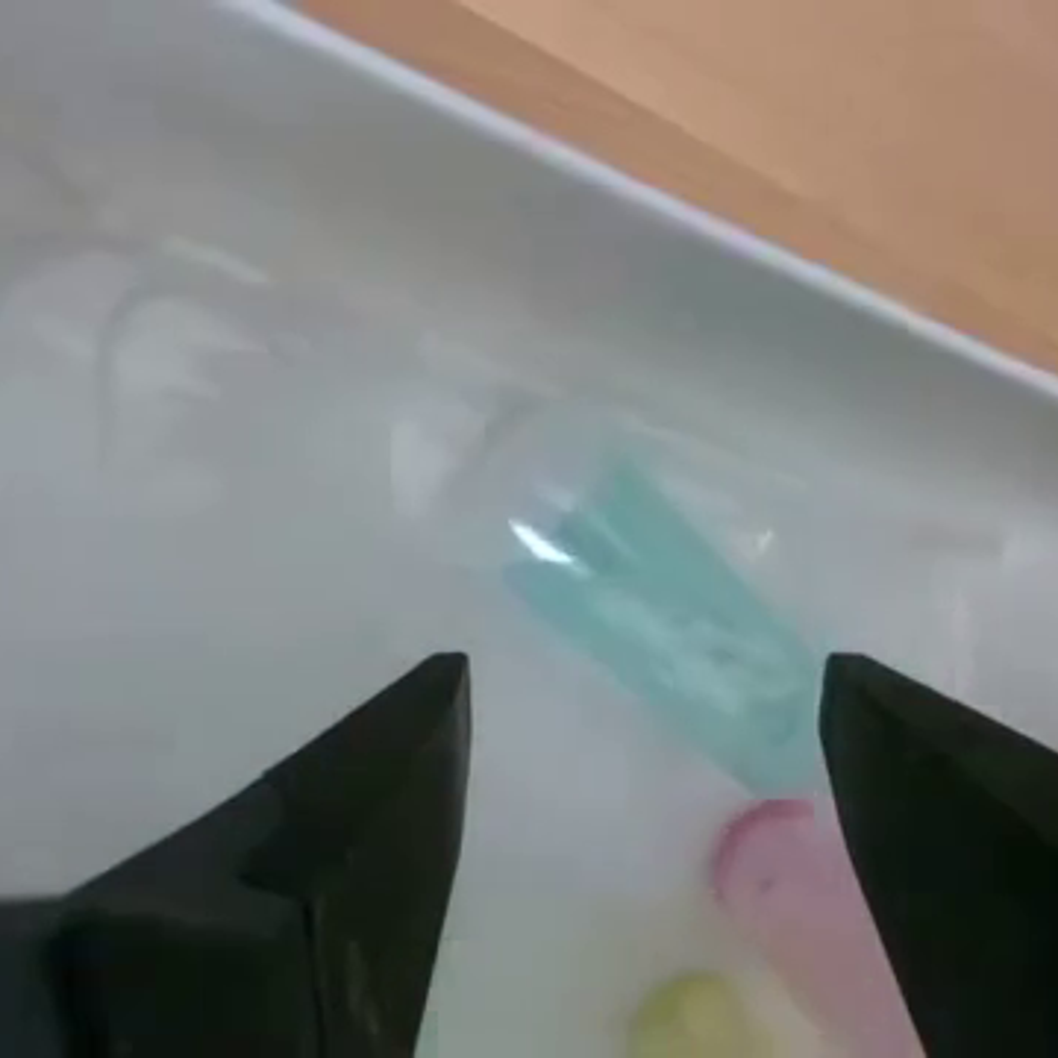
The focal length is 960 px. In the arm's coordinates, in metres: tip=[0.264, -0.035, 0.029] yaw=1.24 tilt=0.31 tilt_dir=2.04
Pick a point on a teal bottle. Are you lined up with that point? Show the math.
Teal bottle: pixel (668, 624)
Spot straight below the gripper: (586, 607)
Offset right in the image ≈ 0.014 m
Offset up in the image ≈ -0.004 m
Image right, in the arm's axes = (cos(yaw), sin(yaw)) = (cos(1.24), sin(1.24)) = (0.325, 0.946)
Image up, in the arm's axes = (-sin(yaw), cos(yaw)) = (-0.946, 0.325)
Move = offset right · image right + offset up · image up = 0.014 · (0.325, 0.946) + (-0.004) · (-0.946, 0.325) = (0.008, 0.012) m
New position = tip + move = (0.264, -0.035) + (0.008, 0.012) = (0.272, -0.023) m
Distance to move = √(0.008² + 0.012²) = 0.014 m
Lined up (within 0.02 m)? 0.014 < 0.02, so yes
